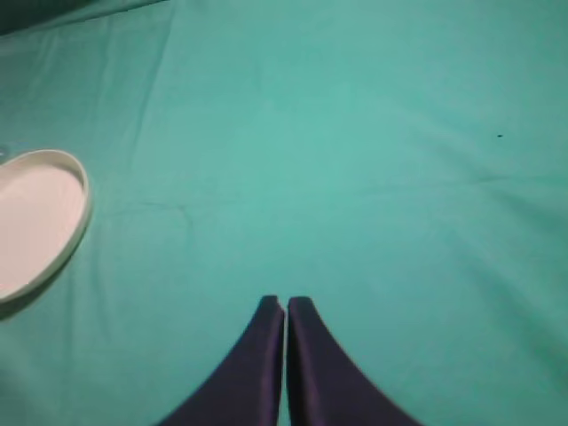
**how far away is the surface at column 77, row 265 from the plate at column 35, row 223
(in cm)**
8.9

**Which has the larger distance to the camera, the surface at column 77, row 265 or the surface at column 106, row 362?**
surface at column 77, row 265

**How far back from the lens is the plate at column 35, row 223, in cm?**
46.8

**Depth to the surface at column 142, row 190, please. (in cm)**
45.5

**So how far away from us is the surface at column 43, row 199 in this picture, in cm?**
48.4

**what is distance of the surface at column 526, row 199 to the camera
(in cm)**
33.3

**Does the gap between the lens and the surface at column 272, row 210 exceed 30 centimeters? Yes or no?**
yes

**From the camera, how far is the surface at column 71, row 329, in cm?**
38.5

